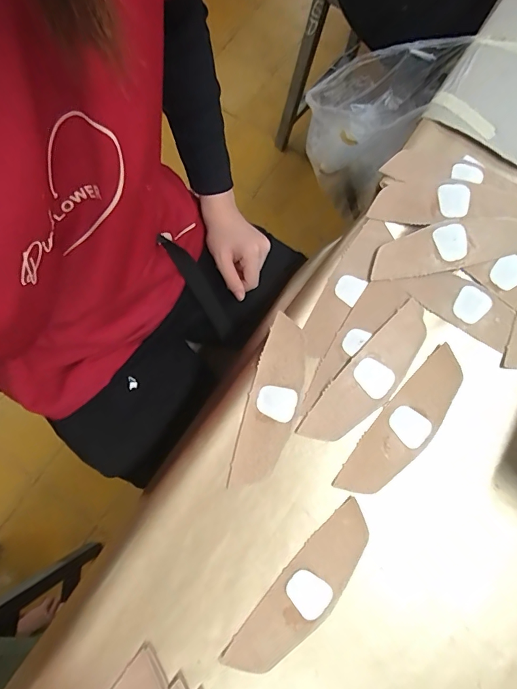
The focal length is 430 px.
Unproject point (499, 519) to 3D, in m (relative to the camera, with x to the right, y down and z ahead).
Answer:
(0.226, 0.164, 0.405)

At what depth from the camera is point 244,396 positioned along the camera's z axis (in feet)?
1.435

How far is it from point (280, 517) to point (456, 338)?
0.833 ft

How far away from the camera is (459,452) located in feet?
1.375

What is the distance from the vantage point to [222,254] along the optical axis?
532 millimetres

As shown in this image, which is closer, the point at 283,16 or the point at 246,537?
the point at 246,537

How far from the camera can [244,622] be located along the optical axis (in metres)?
0.388

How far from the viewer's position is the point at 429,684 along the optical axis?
376 mm

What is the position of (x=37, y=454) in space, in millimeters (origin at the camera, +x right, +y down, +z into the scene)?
(-588, 294, 1148)

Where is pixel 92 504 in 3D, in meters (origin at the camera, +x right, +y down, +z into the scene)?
(-0.422, 0.407, 1.096)

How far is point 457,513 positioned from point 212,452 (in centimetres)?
24.0

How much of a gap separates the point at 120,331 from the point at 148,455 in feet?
0.609

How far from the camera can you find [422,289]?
45.9cm

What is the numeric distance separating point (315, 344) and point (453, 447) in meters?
0.167

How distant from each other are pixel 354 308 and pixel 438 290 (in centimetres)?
9.3

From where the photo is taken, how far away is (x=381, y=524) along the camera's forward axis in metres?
0.406

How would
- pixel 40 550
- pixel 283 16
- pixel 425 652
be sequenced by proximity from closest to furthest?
pixel 425 652 → pixel 40 550 → pixel 283 16

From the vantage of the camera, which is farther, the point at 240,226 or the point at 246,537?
the point at 240,226

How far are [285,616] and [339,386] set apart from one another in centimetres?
21.7

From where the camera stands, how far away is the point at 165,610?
0.391 m

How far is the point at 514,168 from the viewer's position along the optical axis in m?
0.481

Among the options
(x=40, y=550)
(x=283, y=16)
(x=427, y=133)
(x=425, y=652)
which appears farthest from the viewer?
(x=283, y=16)
